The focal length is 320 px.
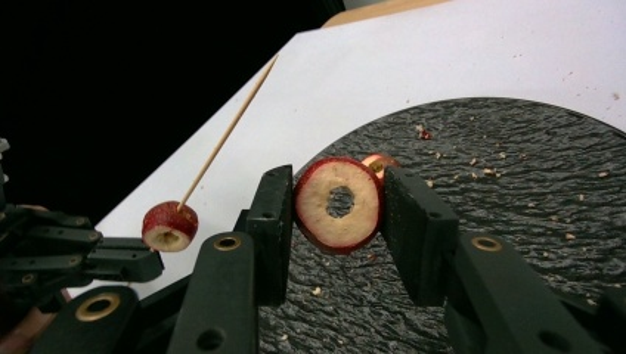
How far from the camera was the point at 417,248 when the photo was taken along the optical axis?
8.0cm

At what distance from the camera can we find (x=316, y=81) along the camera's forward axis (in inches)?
15.65

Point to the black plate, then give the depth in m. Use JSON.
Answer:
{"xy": [532, 192], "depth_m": 0.152}

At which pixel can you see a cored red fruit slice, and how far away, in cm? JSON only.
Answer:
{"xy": [338, 204], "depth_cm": 21.5}

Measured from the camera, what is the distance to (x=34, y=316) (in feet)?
0.685

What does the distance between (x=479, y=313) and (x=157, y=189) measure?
43.5cm

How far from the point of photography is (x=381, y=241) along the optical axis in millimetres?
182

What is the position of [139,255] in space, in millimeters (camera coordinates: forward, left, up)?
(200, 108, -50)

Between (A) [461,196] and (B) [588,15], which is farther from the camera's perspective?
(B) [588,15]

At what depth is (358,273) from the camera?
6.92 inches

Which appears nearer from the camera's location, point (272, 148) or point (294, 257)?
point (294, 257)

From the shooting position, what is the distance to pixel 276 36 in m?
1.395

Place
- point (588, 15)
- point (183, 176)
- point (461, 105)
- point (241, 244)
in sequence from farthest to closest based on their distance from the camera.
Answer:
point (183, 176)
point (588, 15)
point (461, 105)
point (241, 244)

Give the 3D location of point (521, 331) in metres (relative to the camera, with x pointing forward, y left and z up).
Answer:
(0.047, -0.031, -0.023)

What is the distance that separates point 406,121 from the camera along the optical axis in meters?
0.223

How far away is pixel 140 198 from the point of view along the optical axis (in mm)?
429

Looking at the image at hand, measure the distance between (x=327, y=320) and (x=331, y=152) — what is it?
0.394ft

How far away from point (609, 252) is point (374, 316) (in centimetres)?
9.7

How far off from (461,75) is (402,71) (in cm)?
6.4
